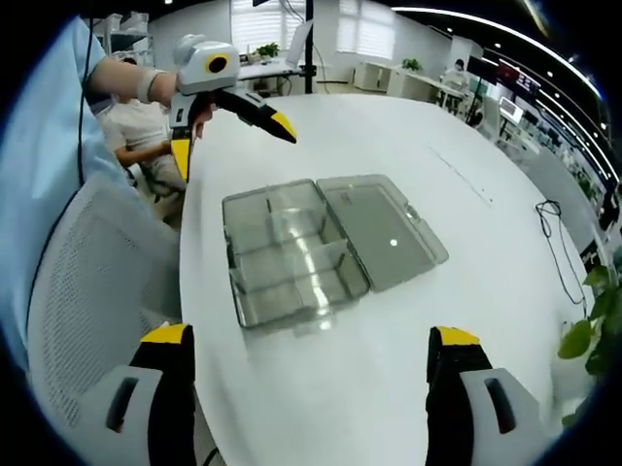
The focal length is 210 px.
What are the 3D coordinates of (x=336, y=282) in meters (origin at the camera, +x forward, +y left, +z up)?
(0.217, -0.027, -0.049)

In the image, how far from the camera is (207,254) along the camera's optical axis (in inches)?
9.25

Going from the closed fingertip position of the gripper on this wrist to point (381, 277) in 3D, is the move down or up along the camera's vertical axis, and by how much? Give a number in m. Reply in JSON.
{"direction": "up", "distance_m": 0.023}

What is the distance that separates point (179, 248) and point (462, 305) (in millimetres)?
387

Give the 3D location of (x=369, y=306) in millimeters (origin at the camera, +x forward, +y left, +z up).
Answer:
(203, -61, -73)

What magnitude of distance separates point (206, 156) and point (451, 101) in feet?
13.442

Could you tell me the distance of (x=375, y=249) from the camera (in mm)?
215

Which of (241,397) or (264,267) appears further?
(264,267)

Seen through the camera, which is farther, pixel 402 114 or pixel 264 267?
pixel 402 114

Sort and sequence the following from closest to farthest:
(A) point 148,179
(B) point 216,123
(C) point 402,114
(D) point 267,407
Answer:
(D) point 267,407, (B) point 216,123, (C) point 402,114, (A) point 148,179

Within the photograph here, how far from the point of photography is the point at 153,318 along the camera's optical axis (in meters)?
0.181

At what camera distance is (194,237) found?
0.250 metres

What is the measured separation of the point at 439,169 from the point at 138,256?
0.565m

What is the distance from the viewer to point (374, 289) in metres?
0.170

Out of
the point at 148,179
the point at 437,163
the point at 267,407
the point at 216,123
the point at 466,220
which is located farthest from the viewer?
the point at 148,179

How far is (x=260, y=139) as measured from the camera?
16.43 inches

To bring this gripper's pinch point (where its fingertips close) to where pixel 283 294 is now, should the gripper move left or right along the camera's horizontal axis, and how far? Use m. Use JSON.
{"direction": "left", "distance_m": 0.034}

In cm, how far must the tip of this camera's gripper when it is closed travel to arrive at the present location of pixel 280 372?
8.0

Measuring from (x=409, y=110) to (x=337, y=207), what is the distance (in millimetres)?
737

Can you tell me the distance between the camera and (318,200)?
9.78 inches

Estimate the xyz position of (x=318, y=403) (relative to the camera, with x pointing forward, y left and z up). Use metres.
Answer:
(0.143, -0.006, -0.152)

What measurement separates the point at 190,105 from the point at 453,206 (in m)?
0.427

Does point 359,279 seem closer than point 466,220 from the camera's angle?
Yes

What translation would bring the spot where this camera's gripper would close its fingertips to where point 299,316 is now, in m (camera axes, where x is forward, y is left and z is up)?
(0.027, 0.013, 0.001)

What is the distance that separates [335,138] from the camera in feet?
1.393

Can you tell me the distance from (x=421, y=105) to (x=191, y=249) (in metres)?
1.110

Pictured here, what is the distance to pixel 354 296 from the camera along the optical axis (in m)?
0.164
